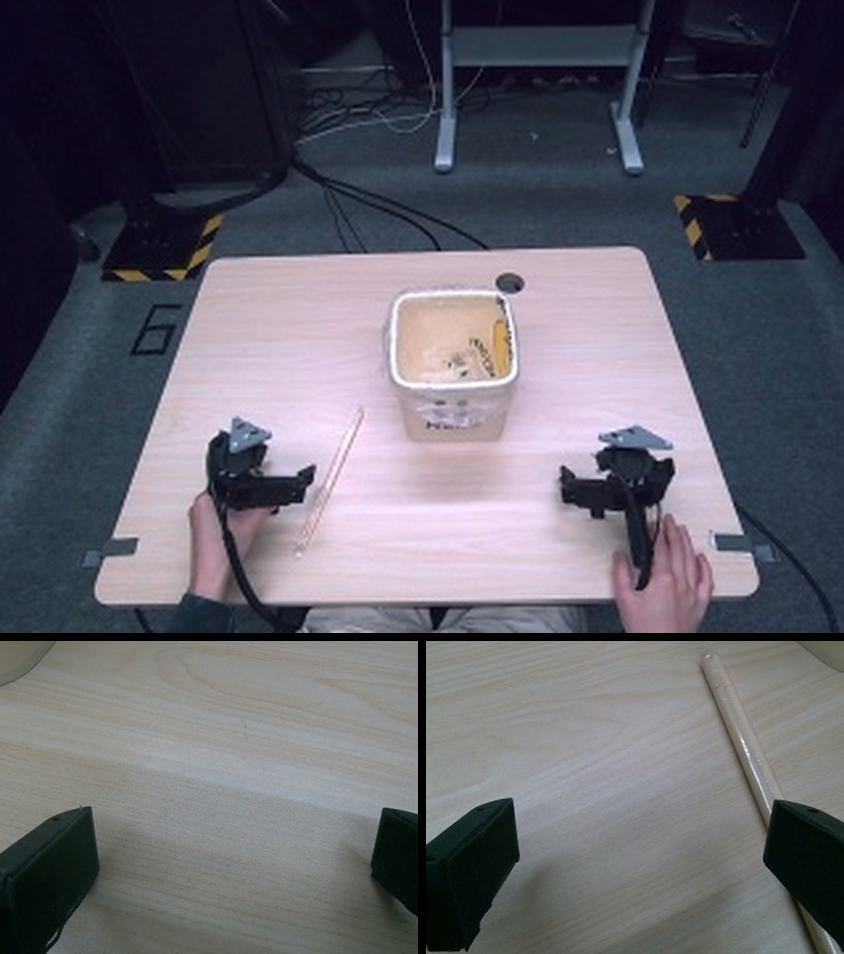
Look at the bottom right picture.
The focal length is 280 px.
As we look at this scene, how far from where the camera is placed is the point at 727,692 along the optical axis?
0.506 feet

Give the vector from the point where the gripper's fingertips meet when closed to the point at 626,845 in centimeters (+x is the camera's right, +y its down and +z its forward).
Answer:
(-0.5, 1.2, 0.1)

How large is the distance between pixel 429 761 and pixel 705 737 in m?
0.132

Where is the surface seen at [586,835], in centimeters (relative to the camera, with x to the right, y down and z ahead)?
(-2.0, 1.6, 11.5)

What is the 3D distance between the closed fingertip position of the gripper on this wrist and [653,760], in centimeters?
3.4

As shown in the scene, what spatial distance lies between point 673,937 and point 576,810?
6.1 centimetres

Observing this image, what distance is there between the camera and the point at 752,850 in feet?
0.392

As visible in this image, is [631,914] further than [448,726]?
No

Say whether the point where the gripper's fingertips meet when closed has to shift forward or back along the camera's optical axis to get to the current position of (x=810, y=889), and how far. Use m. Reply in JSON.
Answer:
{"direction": "back", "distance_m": 0.036}

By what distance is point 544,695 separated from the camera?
148 mm

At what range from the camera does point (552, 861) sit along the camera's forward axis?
0.109 m

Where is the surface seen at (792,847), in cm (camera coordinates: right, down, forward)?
(4.4, 1.4, 8.2)

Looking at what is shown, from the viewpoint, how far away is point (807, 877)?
78 mm

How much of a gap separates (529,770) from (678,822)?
0.231ft

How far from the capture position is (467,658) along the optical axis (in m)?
0.156

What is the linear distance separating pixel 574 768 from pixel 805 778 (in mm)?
109

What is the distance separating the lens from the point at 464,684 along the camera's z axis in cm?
14.6

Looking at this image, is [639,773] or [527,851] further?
[639,773]

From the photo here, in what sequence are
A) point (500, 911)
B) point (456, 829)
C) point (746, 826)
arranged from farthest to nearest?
point (746, 826), point (500, 911), point (456, 829)

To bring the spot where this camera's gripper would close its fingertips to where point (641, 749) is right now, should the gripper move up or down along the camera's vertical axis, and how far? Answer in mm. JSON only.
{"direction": "up", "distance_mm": 31}

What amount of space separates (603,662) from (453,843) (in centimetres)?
13.7

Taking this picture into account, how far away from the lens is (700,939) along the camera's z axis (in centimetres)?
10.2

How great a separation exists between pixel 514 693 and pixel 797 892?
0.151 m

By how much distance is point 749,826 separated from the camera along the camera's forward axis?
12.4 cm

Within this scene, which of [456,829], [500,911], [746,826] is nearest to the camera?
[456,829]

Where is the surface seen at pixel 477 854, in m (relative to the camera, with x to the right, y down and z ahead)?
(-0.039, 0.014, 0.067)

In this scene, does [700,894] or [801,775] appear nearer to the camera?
[700,894]
